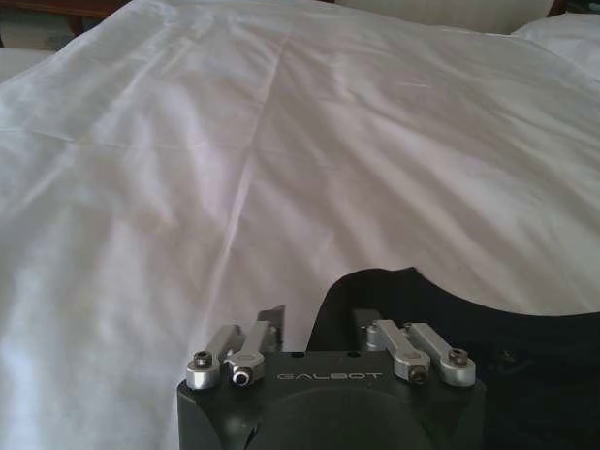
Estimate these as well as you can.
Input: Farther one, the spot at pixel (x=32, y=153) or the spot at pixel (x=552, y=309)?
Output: It would be the spot at pixel (x=32, y=153).
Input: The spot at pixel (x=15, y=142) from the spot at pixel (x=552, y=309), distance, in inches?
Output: About 21.9 inches, straight-line.
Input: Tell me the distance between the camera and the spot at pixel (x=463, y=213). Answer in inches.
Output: Maybe 15.7 inches.
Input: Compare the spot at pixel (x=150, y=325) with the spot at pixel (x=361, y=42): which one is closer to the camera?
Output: The spot at pixel (x=150, y=325), it seems.
